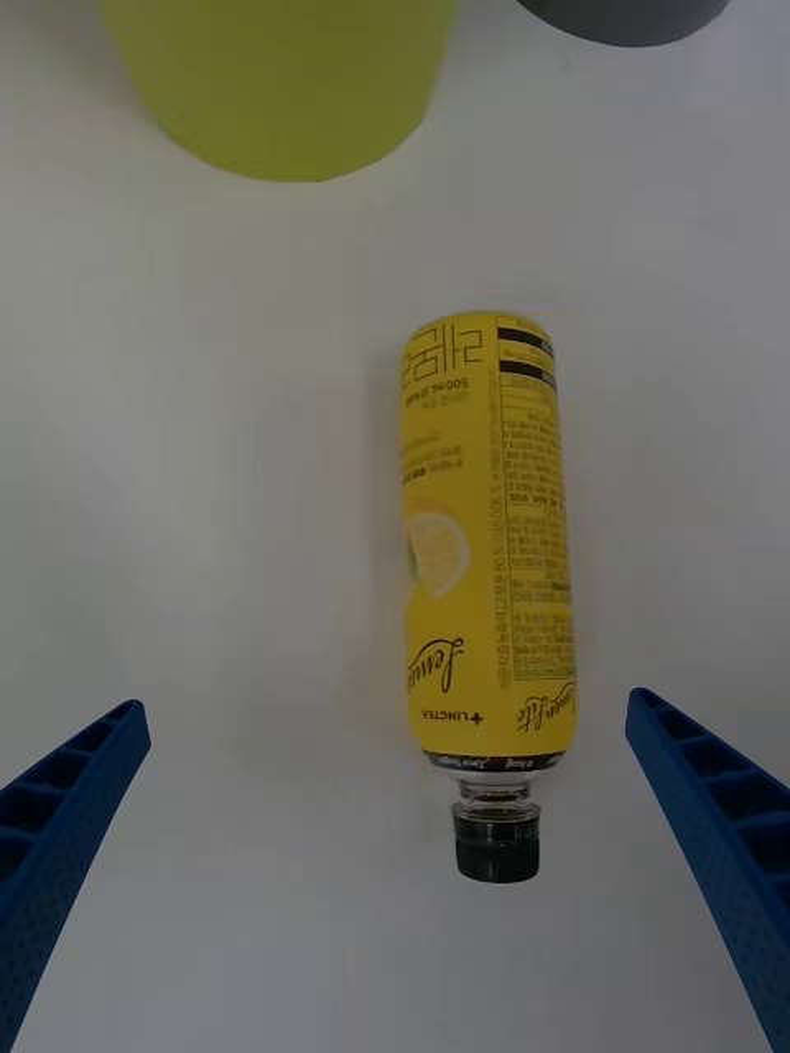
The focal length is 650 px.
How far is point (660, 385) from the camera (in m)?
0.309
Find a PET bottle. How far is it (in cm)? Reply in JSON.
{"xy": [484, 560], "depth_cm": 22.5}
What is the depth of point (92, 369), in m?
0.288
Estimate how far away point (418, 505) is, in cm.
24.2
